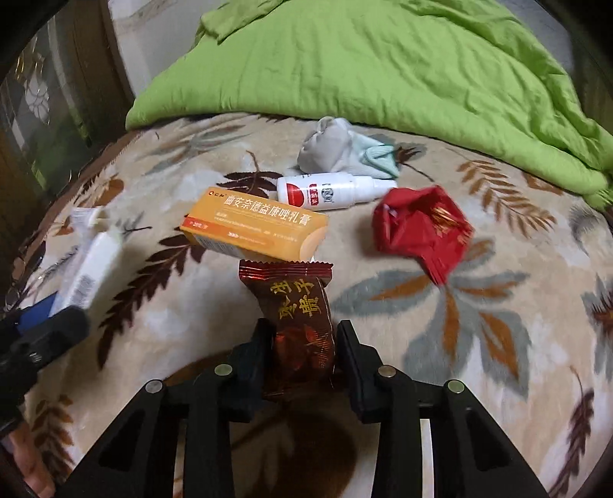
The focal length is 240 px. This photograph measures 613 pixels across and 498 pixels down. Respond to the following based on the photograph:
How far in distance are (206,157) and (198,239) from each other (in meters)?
0.112

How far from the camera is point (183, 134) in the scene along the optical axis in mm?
325

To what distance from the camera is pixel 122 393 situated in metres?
0.102

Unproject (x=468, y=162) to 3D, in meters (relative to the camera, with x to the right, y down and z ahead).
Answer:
(0.217, -0.133, 0.229)

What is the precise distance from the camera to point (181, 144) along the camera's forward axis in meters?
0.306

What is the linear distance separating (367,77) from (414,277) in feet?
1.039

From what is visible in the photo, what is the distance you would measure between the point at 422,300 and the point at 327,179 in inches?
4.40

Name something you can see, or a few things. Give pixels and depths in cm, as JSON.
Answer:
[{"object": "orange box", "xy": [255, 228], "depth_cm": 14.8}, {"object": "brown wrapper", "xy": [301, 326], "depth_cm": 9.9}]

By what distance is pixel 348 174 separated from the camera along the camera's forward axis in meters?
0.177

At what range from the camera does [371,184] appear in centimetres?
17.6

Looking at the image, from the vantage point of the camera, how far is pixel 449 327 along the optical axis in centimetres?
12.2

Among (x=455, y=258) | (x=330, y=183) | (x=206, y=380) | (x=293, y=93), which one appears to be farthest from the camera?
(x=293, y=93)

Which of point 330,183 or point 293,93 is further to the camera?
point 293,93

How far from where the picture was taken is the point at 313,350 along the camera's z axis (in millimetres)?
95

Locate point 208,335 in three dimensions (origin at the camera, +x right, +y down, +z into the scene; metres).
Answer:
(-0.058, 0.043, 0.133)

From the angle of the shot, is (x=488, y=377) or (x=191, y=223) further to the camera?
(x=191, y=223)

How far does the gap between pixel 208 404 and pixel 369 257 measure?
135mm

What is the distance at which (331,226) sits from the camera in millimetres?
179
